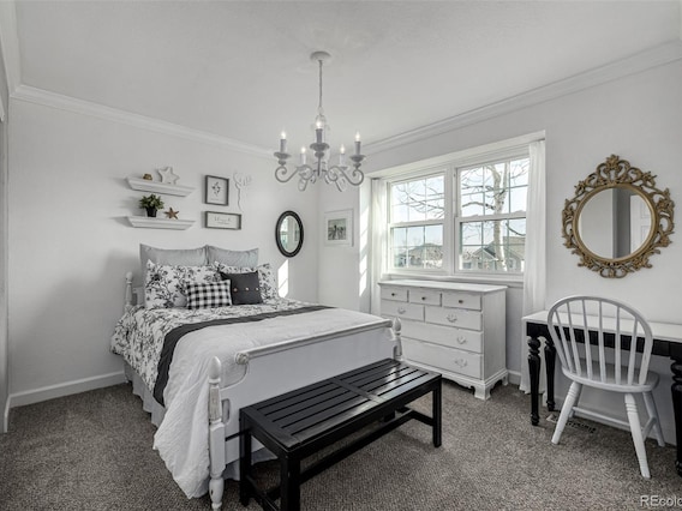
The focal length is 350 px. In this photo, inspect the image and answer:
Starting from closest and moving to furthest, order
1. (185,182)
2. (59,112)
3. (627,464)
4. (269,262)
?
(627,464), (59,112), (185,182), (269,262)

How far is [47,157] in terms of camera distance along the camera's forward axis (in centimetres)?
288

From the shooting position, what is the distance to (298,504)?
143 centimetres

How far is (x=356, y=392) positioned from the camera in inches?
76.4

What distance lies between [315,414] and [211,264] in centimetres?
222

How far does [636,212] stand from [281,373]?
262 centimetres

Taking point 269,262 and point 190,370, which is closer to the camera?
point 190,370

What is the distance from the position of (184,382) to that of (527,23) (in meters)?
2.75

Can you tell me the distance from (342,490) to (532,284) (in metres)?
2.32

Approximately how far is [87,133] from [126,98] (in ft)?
1.66

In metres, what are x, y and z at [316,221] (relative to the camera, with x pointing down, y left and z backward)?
(-0.48, 0.35, -4.96)

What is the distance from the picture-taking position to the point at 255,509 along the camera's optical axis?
5.49 feet

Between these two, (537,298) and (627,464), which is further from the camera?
(537,298)

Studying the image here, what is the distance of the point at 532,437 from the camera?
7.69 ft

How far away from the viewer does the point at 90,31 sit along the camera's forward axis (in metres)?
2.09

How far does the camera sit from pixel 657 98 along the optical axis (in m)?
2.41

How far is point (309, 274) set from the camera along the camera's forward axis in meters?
4.86

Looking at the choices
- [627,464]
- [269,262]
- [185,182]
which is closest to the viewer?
[627,464]

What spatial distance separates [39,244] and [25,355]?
2.97ft

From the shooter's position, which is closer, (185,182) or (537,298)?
(537,298)

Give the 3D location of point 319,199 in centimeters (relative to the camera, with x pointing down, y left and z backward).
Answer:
(-78, 30, -496)

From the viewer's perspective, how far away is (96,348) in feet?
10.2

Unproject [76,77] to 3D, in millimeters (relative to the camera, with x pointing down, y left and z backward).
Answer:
(-1332, 1980, -2602)
